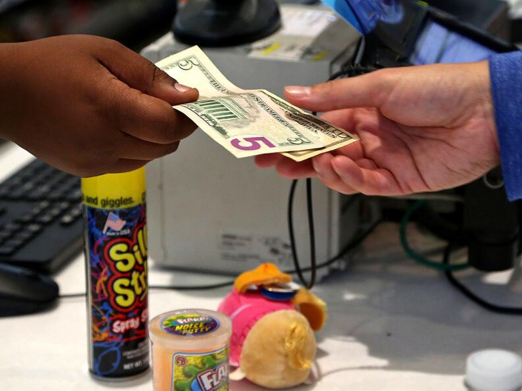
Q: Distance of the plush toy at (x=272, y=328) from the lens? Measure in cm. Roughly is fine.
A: 103 cm
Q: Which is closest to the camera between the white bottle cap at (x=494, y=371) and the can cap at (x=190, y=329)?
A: the white bottle cap
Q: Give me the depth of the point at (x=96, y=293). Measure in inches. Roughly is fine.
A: 40 in
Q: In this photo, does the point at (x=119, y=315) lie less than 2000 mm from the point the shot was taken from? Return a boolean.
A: true
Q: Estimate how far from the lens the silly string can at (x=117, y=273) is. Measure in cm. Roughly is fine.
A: 102 cm
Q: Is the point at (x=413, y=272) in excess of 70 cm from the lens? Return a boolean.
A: true
